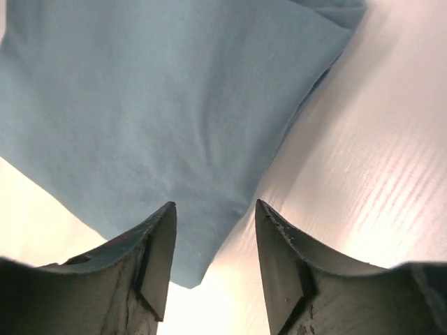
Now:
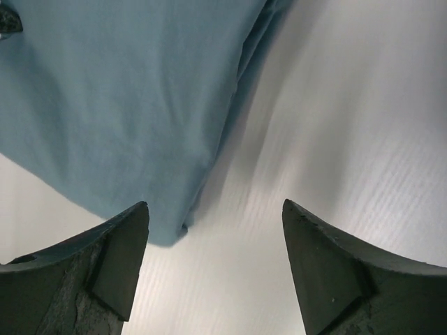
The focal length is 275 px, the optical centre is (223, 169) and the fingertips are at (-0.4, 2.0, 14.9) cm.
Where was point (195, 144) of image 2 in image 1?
[230, 188]
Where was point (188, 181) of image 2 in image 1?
[219, 225]
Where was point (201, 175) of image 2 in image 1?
[234, 220]
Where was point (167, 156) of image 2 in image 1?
[198, 196]
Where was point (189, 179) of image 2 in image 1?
[220, 223]
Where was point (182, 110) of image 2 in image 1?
[220, 153]
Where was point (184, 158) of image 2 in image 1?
[216, 200]
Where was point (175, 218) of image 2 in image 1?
[201, 262]
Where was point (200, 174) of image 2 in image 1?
[233, 220]
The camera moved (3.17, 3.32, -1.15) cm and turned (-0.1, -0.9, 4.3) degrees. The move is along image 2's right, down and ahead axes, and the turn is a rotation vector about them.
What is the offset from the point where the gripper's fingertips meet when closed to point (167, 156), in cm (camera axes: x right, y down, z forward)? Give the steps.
In image 1: (198, 196)
Lens distortion: small
Corrected for the turn = (198, 196) rotated by (0.1, 0.9, -4.3) degrees = (204, 197)
Shift in y = 197 - 156 = 41 px
Pixels from centre = 197 - 169 = 28 px
Depth = (focal length * move down - pixels from centre * move ahead) / shift = (275 * 3.32 - 28 * (-1.15)) / 41 = (913 - (-32.2)) / 41 = 945.2 / 41 = 23.1 cm
Right of the camera = (x - centre x) * depth / focal length = (167 - 223) * 23.1 / 275 = -4.7 cm
Down from the camera = (y - centre y) * depth / focal length = (156 - 169) * 23.1 / 275 = -1.1 cm
Offset = (right, down, depth) - fingertips = (-4.7, -1.1, 23.1) - (-0.4, 2.0, 14.9) = (-4.3, -3.1, 8.2) cm
Between the fingers? no
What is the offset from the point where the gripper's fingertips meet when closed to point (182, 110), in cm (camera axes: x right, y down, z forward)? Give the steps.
In image 1: (220, 153)
Lens distortion: small
Corrected for the turn = (220, 153) rotated by (0.1, 0.9, -4.3) degrees = (223, 153)
Shift in y = 153 - 110 = 43 px
Pixels from centre = 153 - 169 = -16 px
Depth = (focal length * move down - pixels from centre * move ahead) / shift = (275 * 3.32 - (-16) * (-1.15)) / 43 = (913 - 18.4) / 43 = 894.6 / 43 = 20.8 cm
Right of the camera = (x - centre x) * depth / focal length = (182 - 223) * 20.8 / 275 = -3.1 cm
Down from the camera = (y - centre y) * depth / focal length = (110 - 169) * 20.8 / 275 = -4.5 cm
Offset = (right, down, depth) - fingertips = (-3.1, -4.5, 20.8) - (-0.4, 2.0, 14.9) = (-2.7, -6.5, 5.9) cm
Between the fingers? no
